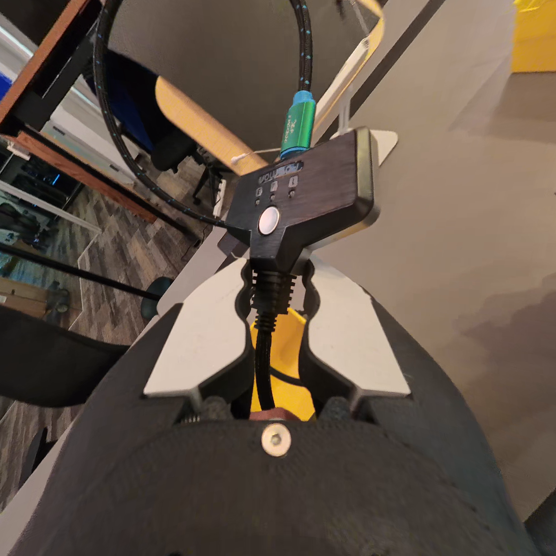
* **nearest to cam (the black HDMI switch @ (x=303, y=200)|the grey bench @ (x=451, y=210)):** the black HDMI switch
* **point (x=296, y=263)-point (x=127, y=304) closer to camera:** point (x=296, y=263)
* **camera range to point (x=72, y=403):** 102 cm
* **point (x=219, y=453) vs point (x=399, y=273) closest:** point (x=219, y=453)
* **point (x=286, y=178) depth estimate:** 12 cm
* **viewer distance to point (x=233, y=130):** 36 cm
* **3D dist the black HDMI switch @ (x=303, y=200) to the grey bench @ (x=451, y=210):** 38 cm
